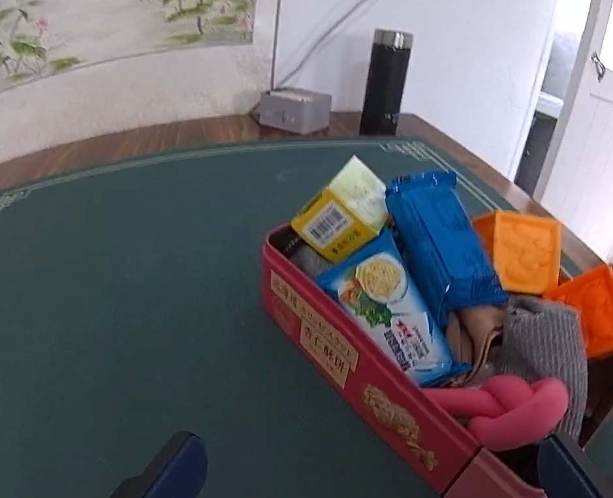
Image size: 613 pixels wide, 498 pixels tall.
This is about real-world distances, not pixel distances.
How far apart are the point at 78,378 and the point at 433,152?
59.2 cm

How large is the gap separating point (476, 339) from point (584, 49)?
0.93 metres

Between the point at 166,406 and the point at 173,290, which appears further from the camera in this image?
the point at 173,290

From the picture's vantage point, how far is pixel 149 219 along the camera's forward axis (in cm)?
42.0

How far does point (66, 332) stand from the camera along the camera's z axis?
0.28m

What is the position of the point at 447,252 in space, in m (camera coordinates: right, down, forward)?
(0.084, 0.001, 0.229)

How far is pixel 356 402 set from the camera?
23.2cm

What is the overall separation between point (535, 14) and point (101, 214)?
0.99m

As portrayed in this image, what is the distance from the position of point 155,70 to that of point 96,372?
2.023 feet

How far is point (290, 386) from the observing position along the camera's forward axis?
0.821 feet

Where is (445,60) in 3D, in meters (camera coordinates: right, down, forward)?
(0.288, -0.436, 0.793)

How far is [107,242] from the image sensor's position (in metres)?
0.39

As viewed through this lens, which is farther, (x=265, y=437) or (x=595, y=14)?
(x=595, y=14)

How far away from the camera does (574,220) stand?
107.5cm

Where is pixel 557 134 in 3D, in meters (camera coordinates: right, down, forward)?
(0.611, -0.318, 0.846)

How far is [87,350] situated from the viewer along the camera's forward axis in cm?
26.8

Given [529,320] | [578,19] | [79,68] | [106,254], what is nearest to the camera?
[529,320]

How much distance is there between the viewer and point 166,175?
516 mm

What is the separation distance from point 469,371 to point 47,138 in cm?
83.2

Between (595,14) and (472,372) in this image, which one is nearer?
(472,372)

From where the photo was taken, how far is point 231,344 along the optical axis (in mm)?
279

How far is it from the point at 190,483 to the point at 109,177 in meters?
0.52

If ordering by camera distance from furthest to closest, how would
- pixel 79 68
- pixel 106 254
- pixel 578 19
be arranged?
pixel 578 19 → pixel 79 68 → pixel 106 254
